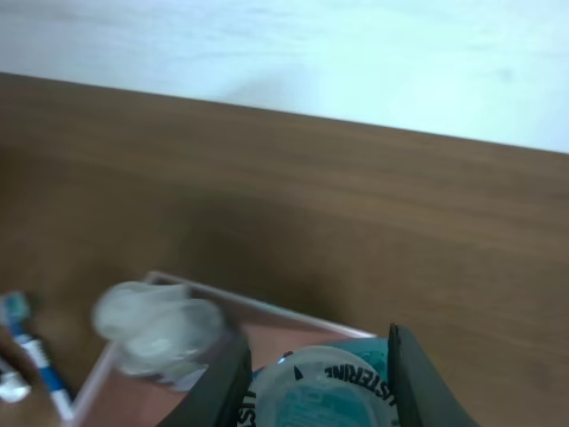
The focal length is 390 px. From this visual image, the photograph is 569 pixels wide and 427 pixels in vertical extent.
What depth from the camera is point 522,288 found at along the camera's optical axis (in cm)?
36.5

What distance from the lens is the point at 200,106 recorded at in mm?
583

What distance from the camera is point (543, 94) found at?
1.288 feet

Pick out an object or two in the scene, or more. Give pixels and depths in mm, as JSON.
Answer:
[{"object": "soap bottle", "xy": [155, 332], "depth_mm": 251}, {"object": "white wall", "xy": [400, 59], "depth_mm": 420}]

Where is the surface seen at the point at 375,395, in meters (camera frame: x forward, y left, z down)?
(0.080, -0.019, 0.038)

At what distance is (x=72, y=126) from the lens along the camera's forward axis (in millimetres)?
601

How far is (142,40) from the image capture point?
1.735 ft

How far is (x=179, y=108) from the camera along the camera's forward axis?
58.7 cm

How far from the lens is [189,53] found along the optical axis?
1.707ft

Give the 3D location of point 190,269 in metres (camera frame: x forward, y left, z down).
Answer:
(0.433, 0.104, 0.063)

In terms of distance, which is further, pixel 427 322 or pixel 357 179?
pixel 357 179

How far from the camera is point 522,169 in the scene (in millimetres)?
439

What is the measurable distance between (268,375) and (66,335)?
409mm

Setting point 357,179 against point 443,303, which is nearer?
point 443,303

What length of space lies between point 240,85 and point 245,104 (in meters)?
0.034

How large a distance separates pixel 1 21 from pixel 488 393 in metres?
0.804

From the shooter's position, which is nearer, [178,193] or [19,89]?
[178,193]
